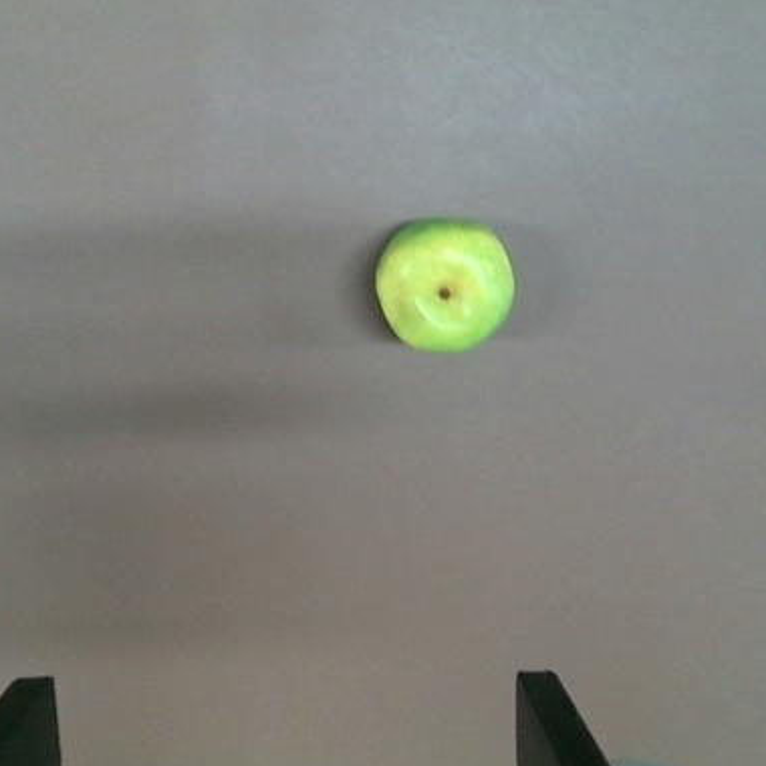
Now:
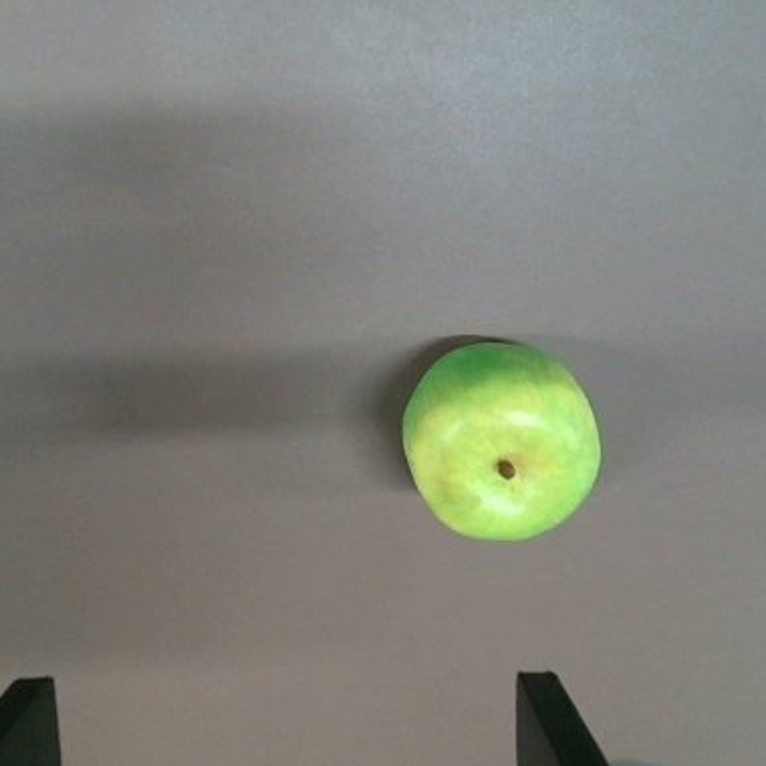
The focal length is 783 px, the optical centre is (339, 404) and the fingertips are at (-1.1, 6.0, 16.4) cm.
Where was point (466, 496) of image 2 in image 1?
[418, 313]
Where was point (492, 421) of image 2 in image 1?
[433, 256]
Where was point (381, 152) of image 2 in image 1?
[355, 86]
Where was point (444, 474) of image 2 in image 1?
[401, 297]
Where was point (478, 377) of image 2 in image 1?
[423, 230]
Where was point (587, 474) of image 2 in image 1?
[503, 296]
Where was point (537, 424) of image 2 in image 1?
[463, 257]
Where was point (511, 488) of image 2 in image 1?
[448, 307]
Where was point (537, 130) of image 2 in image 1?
[467, 66]
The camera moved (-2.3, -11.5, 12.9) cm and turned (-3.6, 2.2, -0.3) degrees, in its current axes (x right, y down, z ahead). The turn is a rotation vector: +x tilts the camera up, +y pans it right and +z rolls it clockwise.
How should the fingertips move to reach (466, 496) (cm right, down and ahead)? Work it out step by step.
Match in image 1: (418, 313)
Lens distortion: small
With the camera's turn undone = (418, 313) rotated by (3.6, -2.2, 0.3) degrees = (389, 263)
Parallax in y = 263 - 496 = -233 px
Pixels from centre = 263 - 404 = -141 px
Depth = (focal length · move down - pixels from centre · move ahead) / parallax = (783 · (-11.5) - (-141) · 12.9) / (-233) = (-9004.5 - (-1818.9)) / (-233) = -7185.6 / (-233) = 30.8 cm
Right of the camera = (x - centre x) · depth / focal length = (466 - 339) · 30.8 / 783 = 5.0 cm
Down from the camera = (y - centre y) · depth / focal length = (496 - 404) · 30.8 / 783 = 3.6 cm
Offset = (right, down, depth) - fingertips = (5.0, 3.6, 30.8) - (-1.1, 6.0, 16.4) = (6.1, -2.4, 14.4) cm
Is that point where the fingertips would close? no
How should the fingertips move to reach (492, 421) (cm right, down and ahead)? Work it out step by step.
Match in image 1: (433, 256)
Lens distortion: small
With the camera's turn undone = (433, 256) rotated by (3.6, -2.2, 0.3) degrees = (405, 205)
Parallax in y = 205 - 421 = -216 px
Pixels from centre = 205 - 404 = -199 px
Depth = (focal length · move down - pixels from centre · move ahead) / parallax = (783 · (-11.5) - (-199) · 12.9) / (-216) = (-9004.5 - (-2567.1)) / (-216) = -6437.4 / (-216) = 29.8 cm
Right of the camera = (x - centre x) · depth / focal length = (492 - 339) · 29.8 / 783 = 5.8 cm
Down from the camera = (y - centre y) · depth / focal length = (421 - 404) · 29.8 / 783 = 0.6 cm
Offset = (right, down, depth) - fingertips = (5.8, 0.6, 29.8) - (-1.1, 6.0, 16.4) = (6.9, -5.4, 13.4) cm
Is that point where the fingertips would close? no
